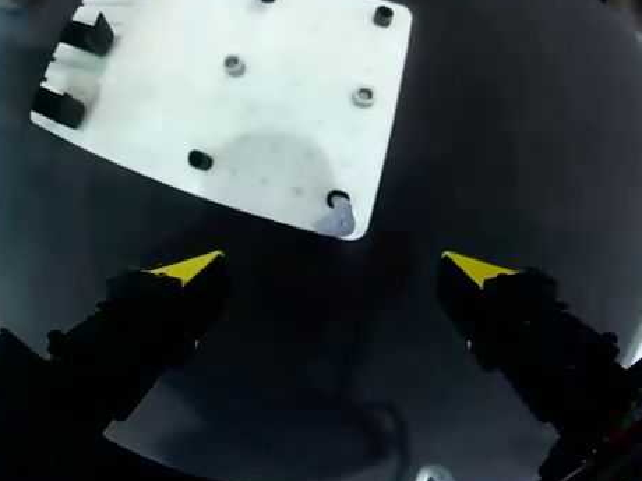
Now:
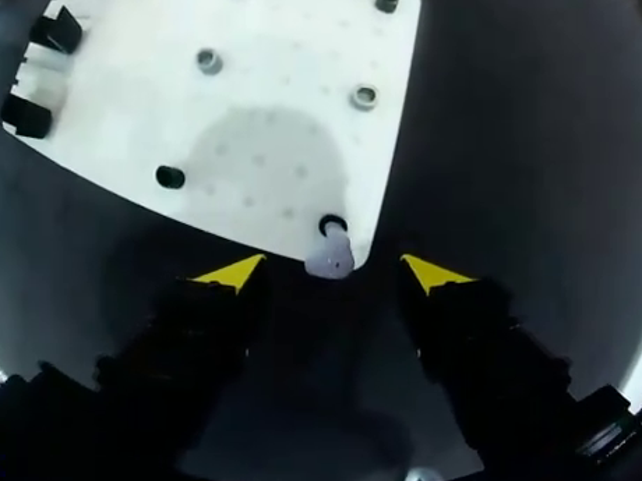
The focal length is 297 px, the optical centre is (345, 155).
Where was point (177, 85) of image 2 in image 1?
[206, 85]
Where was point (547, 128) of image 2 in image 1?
[526, 124]
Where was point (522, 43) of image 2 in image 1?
[503, 51]
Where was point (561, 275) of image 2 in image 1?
[544, 257]
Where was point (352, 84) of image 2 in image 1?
[353, 85]
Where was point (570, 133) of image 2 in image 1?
[548, 128]
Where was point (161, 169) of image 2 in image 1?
[193, 153]
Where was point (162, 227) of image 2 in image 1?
[189, 204]
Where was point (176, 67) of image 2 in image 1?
[205, 70]
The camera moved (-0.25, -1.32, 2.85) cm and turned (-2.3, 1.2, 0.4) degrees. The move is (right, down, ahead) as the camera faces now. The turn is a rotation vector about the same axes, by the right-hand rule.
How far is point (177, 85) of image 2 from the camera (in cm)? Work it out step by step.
In image 1: (206, 85)
Lens distortion: too large to triangulate
Depth by eye ≈ 13.4 cm
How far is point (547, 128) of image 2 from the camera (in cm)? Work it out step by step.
In image 1: (526, 124)
Lens distortion: too large to triangulate
Depth by eye ≈ 15.3 cm
